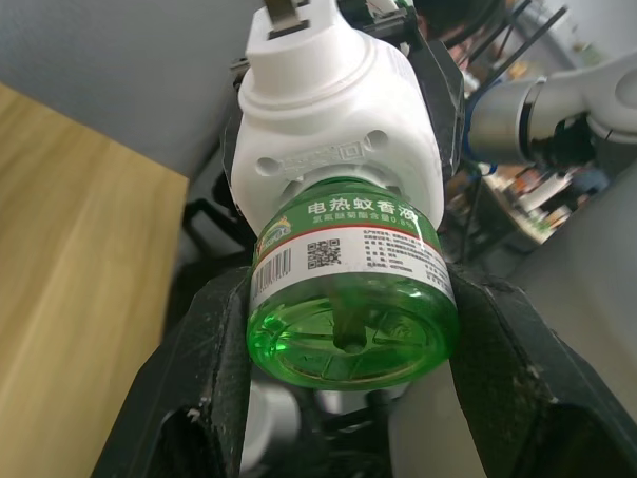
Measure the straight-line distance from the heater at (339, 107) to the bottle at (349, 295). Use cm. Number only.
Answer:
4.3
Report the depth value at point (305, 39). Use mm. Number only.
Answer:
85
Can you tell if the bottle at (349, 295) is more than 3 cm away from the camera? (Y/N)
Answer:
Y
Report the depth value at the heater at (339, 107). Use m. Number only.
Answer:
0.091
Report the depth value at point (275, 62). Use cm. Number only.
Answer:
8.8
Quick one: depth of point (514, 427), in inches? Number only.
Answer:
2.5
